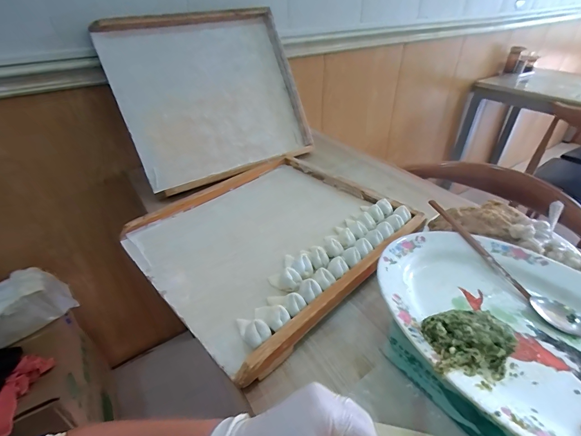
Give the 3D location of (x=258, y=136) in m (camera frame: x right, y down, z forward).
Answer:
(-0.092, -0.234, 0.907)

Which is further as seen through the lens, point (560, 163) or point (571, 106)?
point (560, 163)

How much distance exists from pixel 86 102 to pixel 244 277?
2.010ft

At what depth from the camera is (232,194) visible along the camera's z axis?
74.2cm

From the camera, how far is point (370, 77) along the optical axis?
1239 mm

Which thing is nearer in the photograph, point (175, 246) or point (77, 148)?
point (175, 246)

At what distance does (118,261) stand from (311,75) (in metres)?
0.917

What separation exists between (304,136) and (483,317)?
0.722 m

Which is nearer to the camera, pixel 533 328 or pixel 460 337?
pixel 460 337

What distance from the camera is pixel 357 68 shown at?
120.0cm

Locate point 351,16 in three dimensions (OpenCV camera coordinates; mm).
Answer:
(224, -748, 1165)

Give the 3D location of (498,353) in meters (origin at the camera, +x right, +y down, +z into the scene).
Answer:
(0.201, 0.132, 0.304)

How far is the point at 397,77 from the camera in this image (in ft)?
4.328

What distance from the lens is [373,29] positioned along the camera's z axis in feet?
3.880

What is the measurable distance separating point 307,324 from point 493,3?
1.828 m

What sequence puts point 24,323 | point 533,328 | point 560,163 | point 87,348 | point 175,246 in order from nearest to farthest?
1. point 533,328
2. point 175,246
3. point 24,323
4. point 87,348
5. point 560,163

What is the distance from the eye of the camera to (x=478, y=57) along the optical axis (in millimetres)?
1609

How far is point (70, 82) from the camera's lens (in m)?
0.752

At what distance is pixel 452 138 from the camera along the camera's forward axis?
1.797 m

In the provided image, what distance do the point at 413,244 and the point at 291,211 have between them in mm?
299

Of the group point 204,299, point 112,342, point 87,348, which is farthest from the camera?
point 112,342

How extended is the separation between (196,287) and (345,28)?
3.740 feet

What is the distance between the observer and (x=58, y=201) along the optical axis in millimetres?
881
